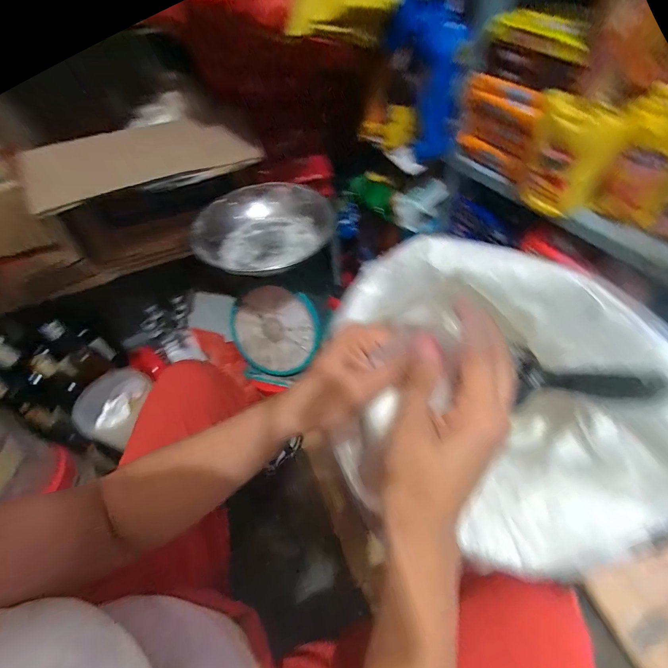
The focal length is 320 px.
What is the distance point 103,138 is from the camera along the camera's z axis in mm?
585

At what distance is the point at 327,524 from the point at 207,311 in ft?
2.919

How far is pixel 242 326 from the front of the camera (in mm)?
714

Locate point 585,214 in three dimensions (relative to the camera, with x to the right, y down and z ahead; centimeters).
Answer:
(29.9, -14.2, 37.7)

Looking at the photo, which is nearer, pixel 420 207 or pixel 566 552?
pixel 566 552

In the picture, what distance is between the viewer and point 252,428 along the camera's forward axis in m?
0.240

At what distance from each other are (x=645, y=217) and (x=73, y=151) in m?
0.979

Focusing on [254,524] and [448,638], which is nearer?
[448,638]

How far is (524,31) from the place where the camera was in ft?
1.348

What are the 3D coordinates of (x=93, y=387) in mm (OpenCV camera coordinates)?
(-590, 130, 778)

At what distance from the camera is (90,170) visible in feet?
2.338

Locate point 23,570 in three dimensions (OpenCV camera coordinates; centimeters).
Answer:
(-21.7, 16.5, 22.1)

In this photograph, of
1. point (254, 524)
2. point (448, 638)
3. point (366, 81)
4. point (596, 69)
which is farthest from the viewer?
point (254, 524)

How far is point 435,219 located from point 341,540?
0.720 meters

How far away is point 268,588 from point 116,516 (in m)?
0.581

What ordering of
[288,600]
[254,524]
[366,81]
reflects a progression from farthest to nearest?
1. [254,524]
2. [288,600]
3. [366,81]

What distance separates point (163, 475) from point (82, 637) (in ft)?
0.304

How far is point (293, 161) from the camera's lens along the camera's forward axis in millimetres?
706

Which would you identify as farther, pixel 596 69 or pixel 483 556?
pixel 596 69

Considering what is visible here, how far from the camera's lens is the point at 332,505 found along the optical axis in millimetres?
769

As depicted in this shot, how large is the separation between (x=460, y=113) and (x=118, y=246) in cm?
69.3

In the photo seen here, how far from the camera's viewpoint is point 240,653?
31.3 cm

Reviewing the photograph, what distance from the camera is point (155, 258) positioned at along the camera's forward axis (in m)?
0.737
